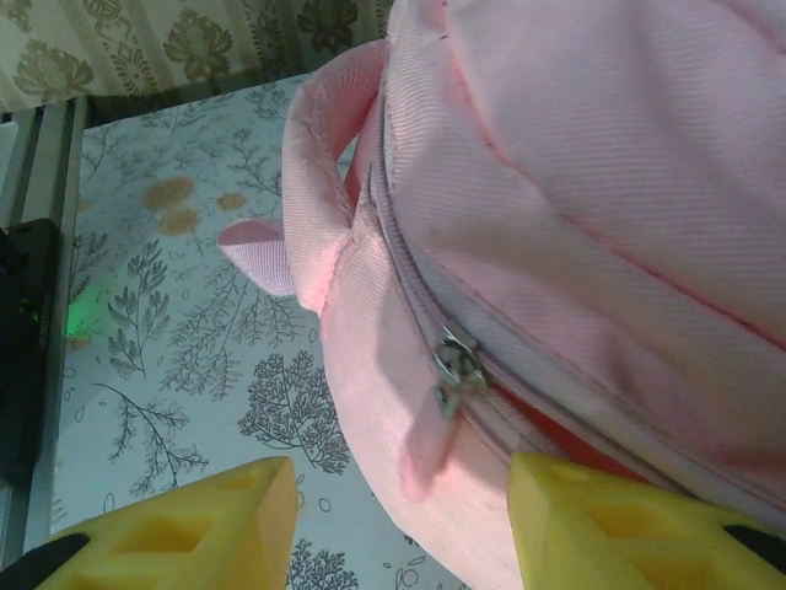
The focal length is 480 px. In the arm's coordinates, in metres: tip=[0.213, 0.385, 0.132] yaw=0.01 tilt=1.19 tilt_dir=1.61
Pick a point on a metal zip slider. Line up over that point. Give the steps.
Metal zip slider: pixel (451, 364)
Going straight down, the gripper lands at: (407, 510)
Gap right in the image ≈ 0.011 m
Gap up in the image ≈ 0.017 m
Image right, in the arm's axes = (cos(yaw), sin(yaw)) = (cos(0.01), sin(0.01)) = (1.000, 0.010)
Image up, in the arm's axes = (-sin(yaw), cos(yaw)) = (-0.010, 1.000)
Move = gap right · image right + gap up · image up = 0.011 · (1.000, 0.010) + 0.017 · (-0.010, 1.000) = (0.011, 0.017) m
New position = tip + move = (0.213, 0.385) + (0.011, 0.017) = (0.224, 0.402) m
Distance to move = √(0.011² + 0.017²) = 0.02025 m
Lined up to begin with (within 0.02 m)? 0.02025 ≥ 0.02, so no
